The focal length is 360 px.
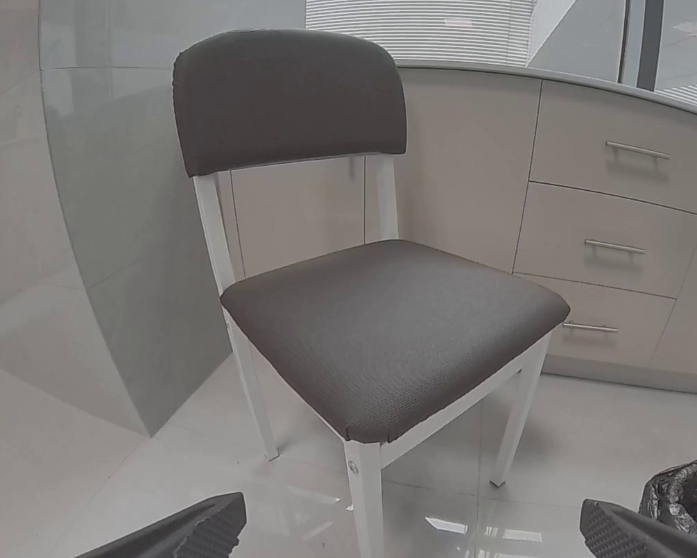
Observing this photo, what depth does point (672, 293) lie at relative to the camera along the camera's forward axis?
677 mm

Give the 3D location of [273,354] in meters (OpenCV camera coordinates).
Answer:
(-0.081, 0.079, 0.375)

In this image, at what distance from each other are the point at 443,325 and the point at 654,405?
3.033ft

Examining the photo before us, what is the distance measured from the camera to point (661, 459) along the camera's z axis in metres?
0.600

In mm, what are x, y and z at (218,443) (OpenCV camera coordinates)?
(-318, 377, 776)

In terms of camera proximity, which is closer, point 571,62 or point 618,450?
point 618,450

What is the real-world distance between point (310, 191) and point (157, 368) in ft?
1.881

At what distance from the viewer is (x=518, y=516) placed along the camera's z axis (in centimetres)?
55.2

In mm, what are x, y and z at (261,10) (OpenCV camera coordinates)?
(-295, -840, 996)

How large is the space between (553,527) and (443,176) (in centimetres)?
78.7

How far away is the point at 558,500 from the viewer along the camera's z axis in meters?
0.569

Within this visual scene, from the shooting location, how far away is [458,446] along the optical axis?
73.7 cm

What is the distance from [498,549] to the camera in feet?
1.632

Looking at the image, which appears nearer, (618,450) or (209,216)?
(209,216)

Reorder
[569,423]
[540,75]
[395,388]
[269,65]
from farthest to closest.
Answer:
[569,423] → [540,75] → [269,65] → [395,388]

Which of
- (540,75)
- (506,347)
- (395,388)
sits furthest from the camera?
(540,75)

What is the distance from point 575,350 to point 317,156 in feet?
2.662

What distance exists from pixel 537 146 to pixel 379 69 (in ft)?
1.224

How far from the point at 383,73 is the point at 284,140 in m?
0.227

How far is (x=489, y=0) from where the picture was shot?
108.8 cm

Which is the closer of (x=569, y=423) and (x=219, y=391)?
(x=569, y=423)

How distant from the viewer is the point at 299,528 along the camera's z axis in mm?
576

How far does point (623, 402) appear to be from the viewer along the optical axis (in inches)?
31.35
